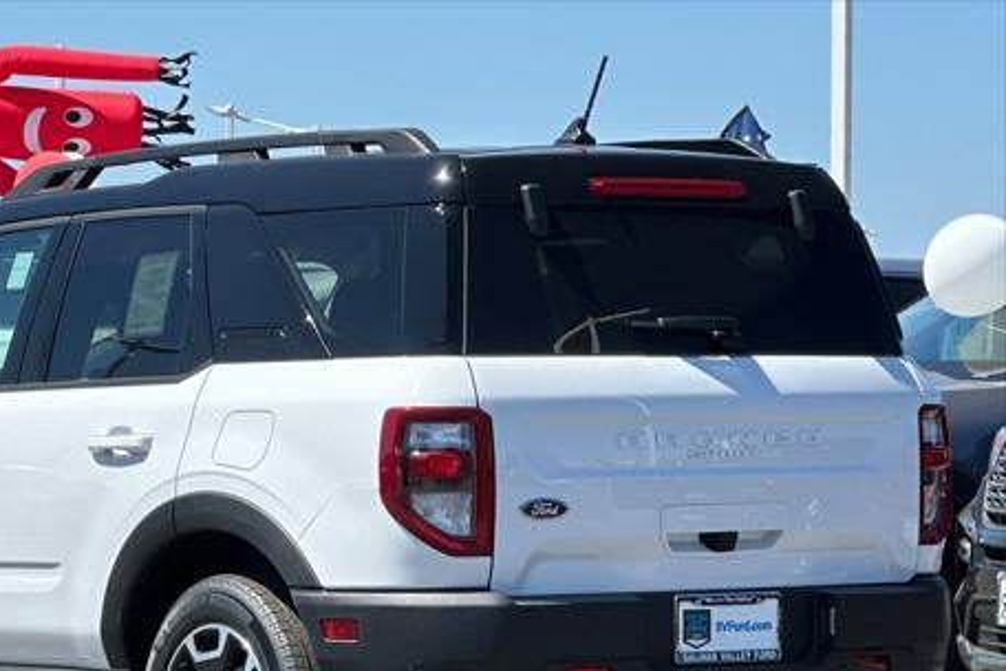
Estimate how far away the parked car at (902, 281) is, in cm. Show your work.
Endpoints: (898, 257), (898, 312)
Real size ≈ 26.4 cm
Apparent size = 312 − 257 = 55 px
Focal length ≈ 3180 px
Depth = focal length × real size / apparent size = 3180 × 26.4 / 55 = 1526.4 cm
